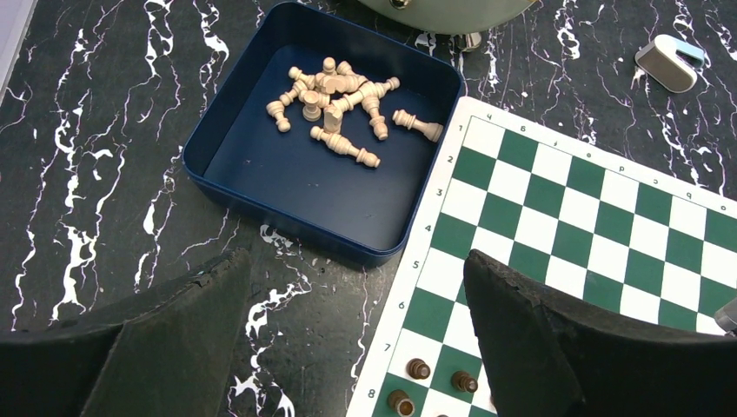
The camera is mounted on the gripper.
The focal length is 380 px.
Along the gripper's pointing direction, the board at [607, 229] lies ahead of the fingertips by 5.3 inches.
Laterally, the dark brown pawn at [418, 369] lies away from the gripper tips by 1.8 inches right.
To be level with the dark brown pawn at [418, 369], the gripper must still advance 0.3 inches.
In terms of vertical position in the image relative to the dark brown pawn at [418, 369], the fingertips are further up.
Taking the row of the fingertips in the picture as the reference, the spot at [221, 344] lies below it.
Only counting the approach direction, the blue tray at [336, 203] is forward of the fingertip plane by 5.5 inches.
